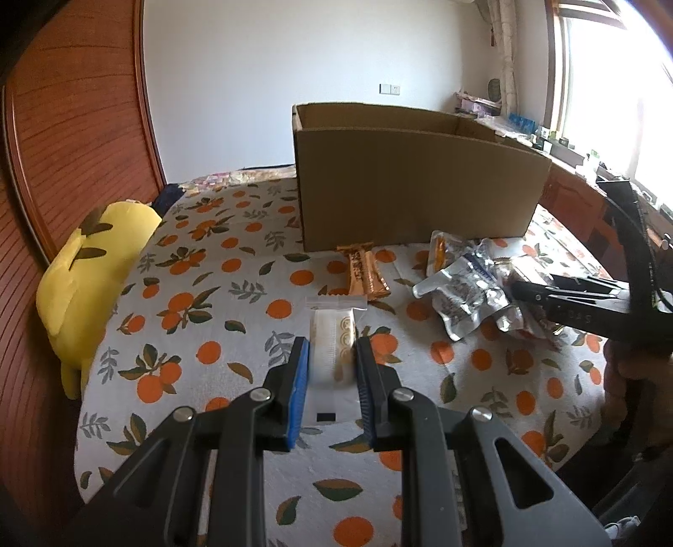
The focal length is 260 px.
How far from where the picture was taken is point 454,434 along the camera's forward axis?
0.062 meters

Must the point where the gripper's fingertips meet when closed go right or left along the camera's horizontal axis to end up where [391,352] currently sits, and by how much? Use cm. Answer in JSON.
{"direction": "right", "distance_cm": 4.0}

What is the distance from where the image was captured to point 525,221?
0.885 ft

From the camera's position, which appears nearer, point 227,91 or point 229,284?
point 229,284

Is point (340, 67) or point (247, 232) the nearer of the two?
point (247, 232)

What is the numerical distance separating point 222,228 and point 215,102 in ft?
6.056

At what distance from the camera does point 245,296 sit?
0.698ft

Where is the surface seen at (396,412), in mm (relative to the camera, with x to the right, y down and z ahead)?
(19, 42, 72)

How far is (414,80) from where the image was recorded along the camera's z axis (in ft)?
5.074

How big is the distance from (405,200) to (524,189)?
0.532 feet

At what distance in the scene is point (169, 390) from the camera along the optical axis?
14.4 centimetres

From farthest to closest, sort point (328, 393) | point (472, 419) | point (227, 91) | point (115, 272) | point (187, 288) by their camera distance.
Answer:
point (227, 91), point (115, 272), point (187, 288), point (328, 393), point (472, 419)

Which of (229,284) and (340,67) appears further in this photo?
(340,67)

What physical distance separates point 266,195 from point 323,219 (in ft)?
0.567

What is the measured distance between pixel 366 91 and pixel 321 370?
2.111 meters

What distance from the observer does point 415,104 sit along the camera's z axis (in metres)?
1.695

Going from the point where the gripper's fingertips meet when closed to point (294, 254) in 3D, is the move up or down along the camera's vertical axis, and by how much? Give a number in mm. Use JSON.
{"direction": "up", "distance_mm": 59}

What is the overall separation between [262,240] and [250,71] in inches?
73.72

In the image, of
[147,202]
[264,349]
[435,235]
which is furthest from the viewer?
[147,202]

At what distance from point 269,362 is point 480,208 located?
259 mm

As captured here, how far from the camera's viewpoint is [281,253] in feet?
0.840

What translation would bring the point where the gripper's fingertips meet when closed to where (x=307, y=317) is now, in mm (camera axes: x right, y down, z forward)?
(-21, -5, 67)

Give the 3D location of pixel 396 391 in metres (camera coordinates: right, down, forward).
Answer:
(0.020, 0.037, 0.077)

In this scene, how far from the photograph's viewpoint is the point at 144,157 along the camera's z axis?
2.440 feet

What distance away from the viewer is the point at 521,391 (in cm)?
14.1

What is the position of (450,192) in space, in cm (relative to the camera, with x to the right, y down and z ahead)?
(11.3, -8.5, 22.5)

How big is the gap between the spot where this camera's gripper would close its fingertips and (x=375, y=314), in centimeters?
7.7
